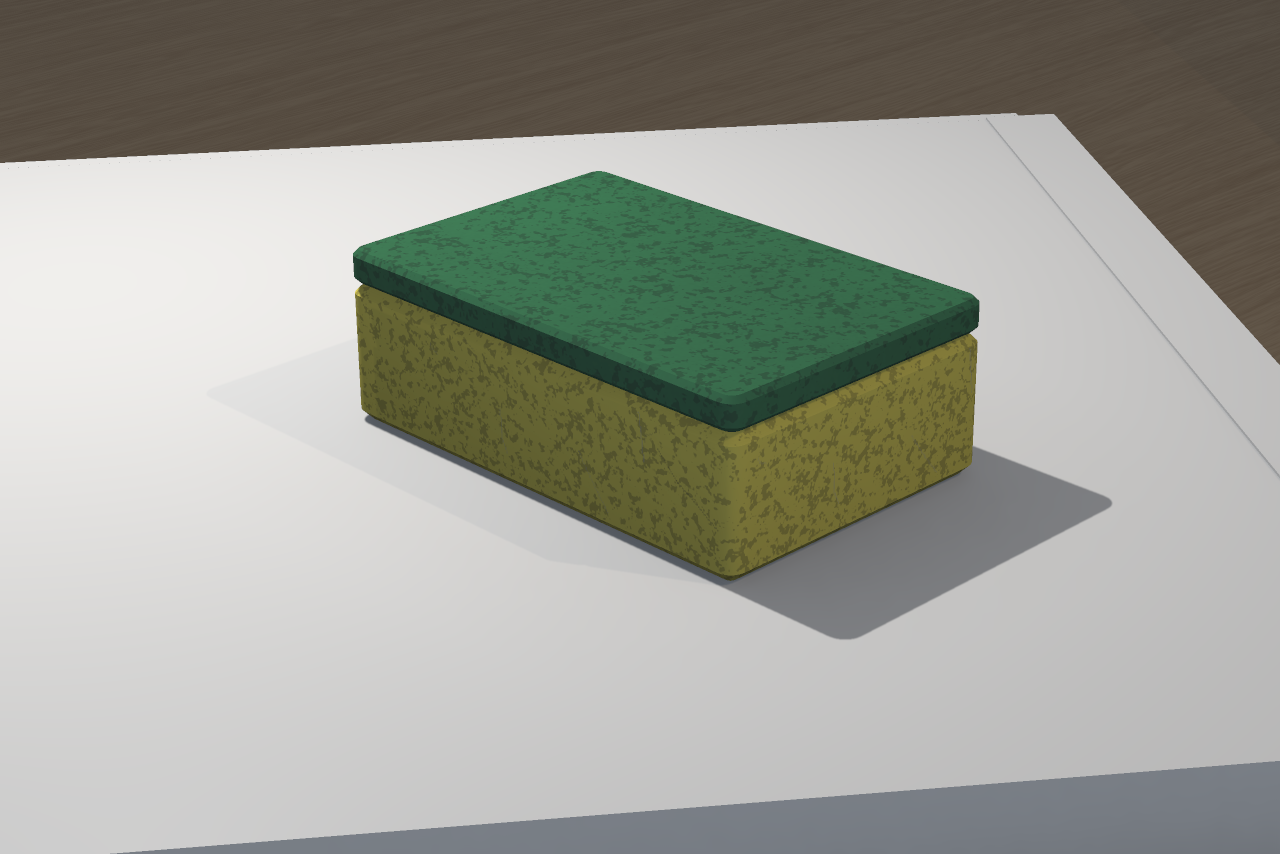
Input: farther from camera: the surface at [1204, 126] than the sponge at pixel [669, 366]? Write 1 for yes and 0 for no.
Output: 1
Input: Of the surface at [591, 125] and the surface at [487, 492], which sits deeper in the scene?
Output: My answer is the surface at [591, 125].
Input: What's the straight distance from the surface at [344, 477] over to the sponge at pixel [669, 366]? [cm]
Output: Somewhere around 7 centimetres.
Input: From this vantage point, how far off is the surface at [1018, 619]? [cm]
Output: Roughly 40 centimetres from the viewpoint.
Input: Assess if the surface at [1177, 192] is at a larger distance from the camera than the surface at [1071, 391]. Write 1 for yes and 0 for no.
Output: 1
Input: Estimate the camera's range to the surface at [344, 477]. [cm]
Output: It's 45 centimetres away.
